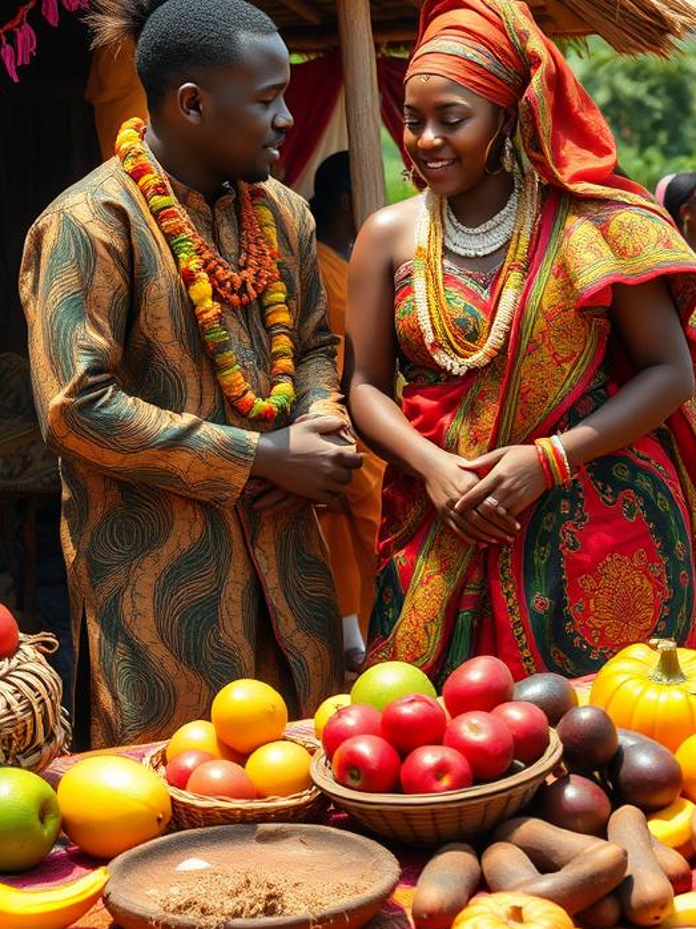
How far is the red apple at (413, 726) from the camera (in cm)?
226.4
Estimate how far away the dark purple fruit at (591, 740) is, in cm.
231.1
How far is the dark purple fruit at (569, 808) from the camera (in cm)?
222.7
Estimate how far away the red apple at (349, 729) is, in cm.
229.9
